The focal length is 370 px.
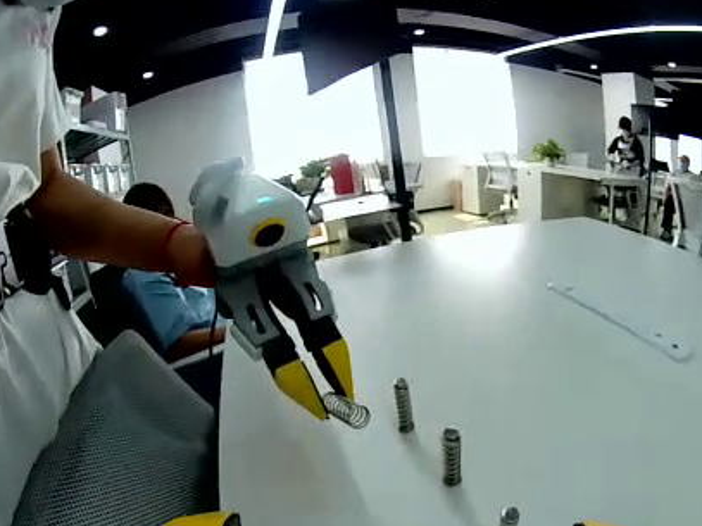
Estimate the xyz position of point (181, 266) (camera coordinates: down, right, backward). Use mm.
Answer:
(-4, -148, -299)

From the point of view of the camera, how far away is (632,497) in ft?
0.60

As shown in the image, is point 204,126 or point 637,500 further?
point 204,126

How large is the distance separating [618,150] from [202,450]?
475.9 centimetres

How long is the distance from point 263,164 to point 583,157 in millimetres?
4081

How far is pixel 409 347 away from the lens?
47.2cm

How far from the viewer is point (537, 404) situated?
32.1cm

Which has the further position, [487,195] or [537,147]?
[487,195]

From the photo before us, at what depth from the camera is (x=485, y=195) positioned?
455.6 cm

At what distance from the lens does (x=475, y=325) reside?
0.50m

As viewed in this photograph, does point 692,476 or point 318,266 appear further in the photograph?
point 318,266

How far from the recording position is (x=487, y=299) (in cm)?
57.9

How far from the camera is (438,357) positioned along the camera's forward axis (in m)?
0.44

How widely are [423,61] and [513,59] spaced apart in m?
1.41

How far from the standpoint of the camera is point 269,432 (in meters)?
0.35

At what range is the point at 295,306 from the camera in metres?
0.29

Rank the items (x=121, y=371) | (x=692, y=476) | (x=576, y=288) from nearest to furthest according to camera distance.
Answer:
(x=692, y=476) → (x=121, y=371) → (x=576, y=288)

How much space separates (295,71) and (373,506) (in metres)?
4.67

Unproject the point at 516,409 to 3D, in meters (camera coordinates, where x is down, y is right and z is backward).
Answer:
(0.144, 0.168, -0.321)

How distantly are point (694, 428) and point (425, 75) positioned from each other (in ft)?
16.72

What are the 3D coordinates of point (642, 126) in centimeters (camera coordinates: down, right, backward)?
(-164.1, 282.3, -270.2)

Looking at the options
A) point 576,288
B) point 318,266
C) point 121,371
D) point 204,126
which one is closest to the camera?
point 121,371

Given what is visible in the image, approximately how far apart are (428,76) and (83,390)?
5.15 metres
